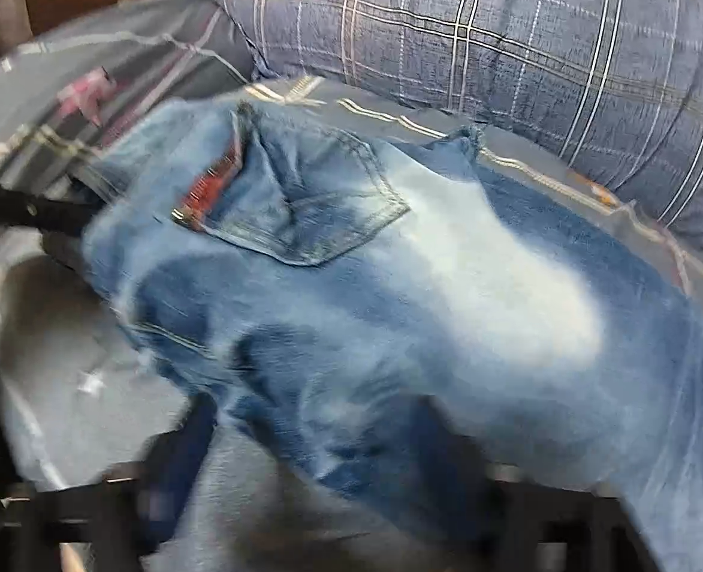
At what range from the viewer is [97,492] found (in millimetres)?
58

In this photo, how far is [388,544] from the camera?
119 millimetres

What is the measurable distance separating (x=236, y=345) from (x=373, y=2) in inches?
16.92

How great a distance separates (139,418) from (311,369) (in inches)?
3.54

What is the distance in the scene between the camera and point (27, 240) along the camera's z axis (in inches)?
8.82

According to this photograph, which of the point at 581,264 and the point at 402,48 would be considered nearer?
the point at 581,264

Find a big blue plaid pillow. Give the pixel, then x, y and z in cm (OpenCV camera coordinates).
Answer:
[483,28], at (15.4, -28.0, 31.3)

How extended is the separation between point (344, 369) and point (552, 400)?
0.099 m

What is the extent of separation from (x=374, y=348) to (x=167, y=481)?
0.103 meters

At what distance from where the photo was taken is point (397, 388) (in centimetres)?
14.8

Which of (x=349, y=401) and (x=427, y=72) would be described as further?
(x=427, y=72)

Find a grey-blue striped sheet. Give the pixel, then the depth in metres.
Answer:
[76,358], 0.165 metres

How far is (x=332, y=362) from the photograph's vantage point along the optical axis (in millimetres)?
150

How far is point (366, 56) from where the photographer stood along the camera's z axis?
0.398 m

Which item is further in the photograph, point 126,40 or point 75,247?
point 126,40

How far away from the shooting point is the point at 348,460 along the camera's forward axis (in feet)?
0.437

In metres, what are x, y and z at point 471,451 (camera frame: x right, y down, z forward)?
(0.032, 0.042, 0.085)

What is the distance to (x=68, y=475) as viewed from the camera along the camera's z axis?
0.402ft

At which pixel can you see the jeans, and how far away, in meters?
[424,298], 0.177 meters

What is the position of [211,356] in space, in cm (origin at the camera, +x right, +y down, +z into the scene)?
(-6.1, 3.1, 15.2)
